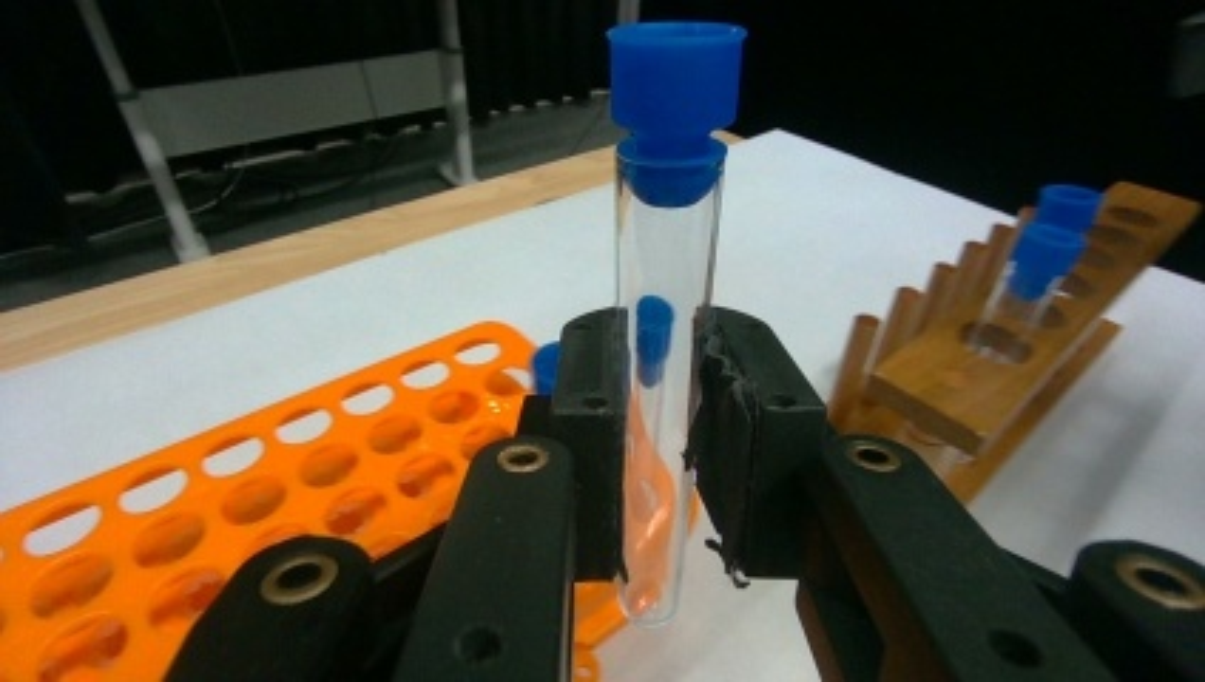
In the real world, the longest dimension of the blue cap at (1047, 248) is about 0.023 m.
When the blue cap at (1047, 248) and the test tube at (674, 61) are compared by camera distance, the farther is the blue cap.
